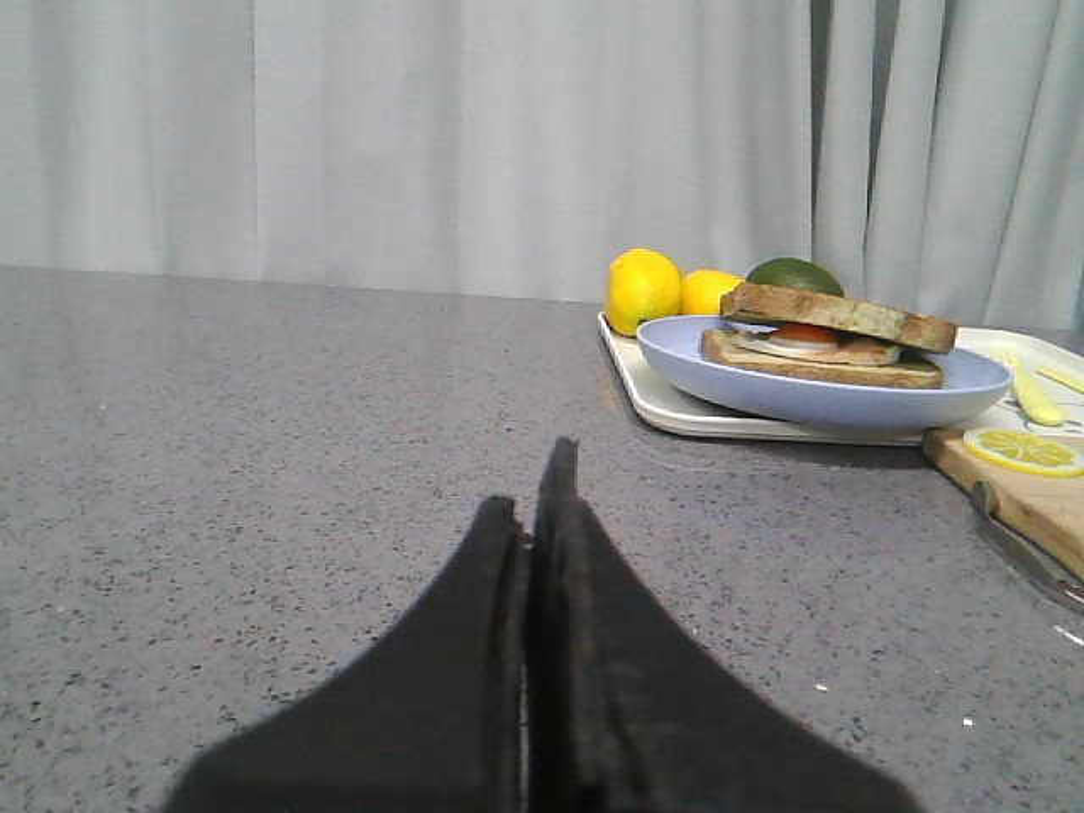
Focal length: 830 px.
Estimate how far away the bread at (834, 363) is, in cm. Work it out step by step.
Real size ≈ 14.9 cm
Endpoints: (702, 346), (942, 378)
Apparent size = √((942 - 702)² + (378 - 346)²) = 242 px
Distance from the camera = focal length · real size / apparent size = 830 · 14.9 / 242 = 51.1 cm
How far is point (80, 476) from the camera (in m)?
0.375
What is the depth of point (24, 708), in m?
0.237
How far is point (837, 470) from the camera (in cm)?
43.9
